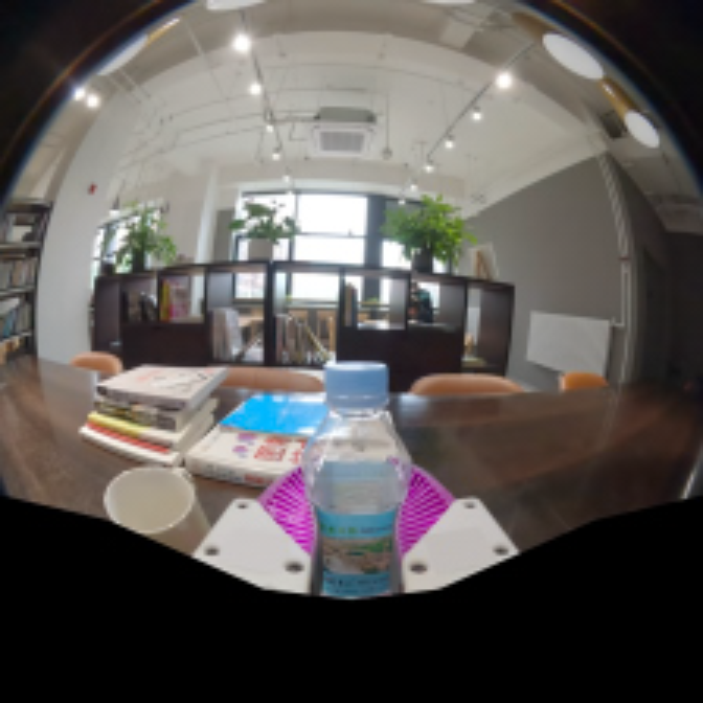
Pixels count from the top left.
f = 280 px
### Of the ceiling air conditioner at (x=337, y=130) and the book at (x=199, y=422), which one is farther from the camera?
the ceiling air conditioner

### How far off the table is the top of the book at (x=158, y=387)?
approx. 8.3cm

